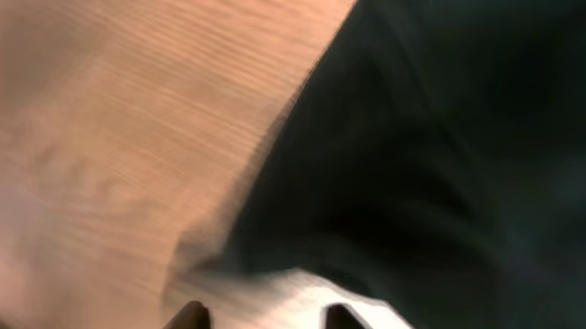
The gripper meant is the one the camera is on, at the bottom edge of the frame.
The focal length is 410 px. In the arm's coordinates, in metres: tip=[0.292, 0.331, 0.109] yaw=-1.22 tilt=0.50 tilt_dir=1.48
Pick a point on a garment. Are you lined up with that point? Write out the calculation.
Garment: at (466, 185)
Where the gripper would land: (377, 197)
Offset right in the picture ~ 0.038 m
Offset up in the picture ~ 0.011 m
Picture right, in the arm's axes = (cos(yaw), sin(yaw)) = (cos(-1.22), sin(-1.22)) = (0.344, -0.939)
Picture up, in the arm's axes = (-sin(yaw), cos(yaw)) = (0.939, 0.344)
Move = offset right * picture right + offset up * picture up = 0.038 * (0.344, -0.939) + 0.011 * (0.939, 0.344) = (0.023, -0.032) m
New position = tip + move = (0.292, 0.331) + (0.023, -0.032) = (0.315, 0.299) m
Distance to move = sqrt(0.023**2 + (-0.032)**2) = 0.039 m
Lined up (within 0.02 m)? 0.039 >= 0.02, so no
